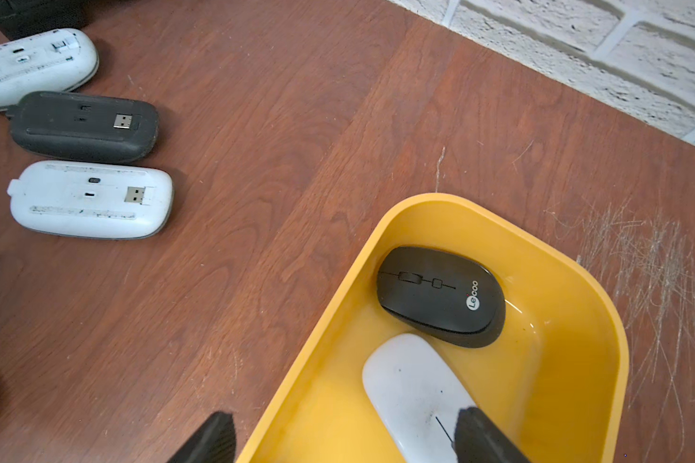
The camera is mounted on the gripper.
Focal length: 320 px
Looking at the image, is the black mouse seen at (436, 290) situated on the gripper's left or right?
right

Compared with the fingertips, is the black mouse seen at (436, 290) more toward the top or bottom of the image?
top

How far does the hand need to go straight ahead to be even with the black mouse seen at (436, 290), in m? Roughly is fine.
0.13 metres

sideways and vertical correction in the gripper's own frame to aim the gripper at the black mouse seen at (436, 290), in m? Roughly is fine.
right 0.06 metres, down 0.04 metres

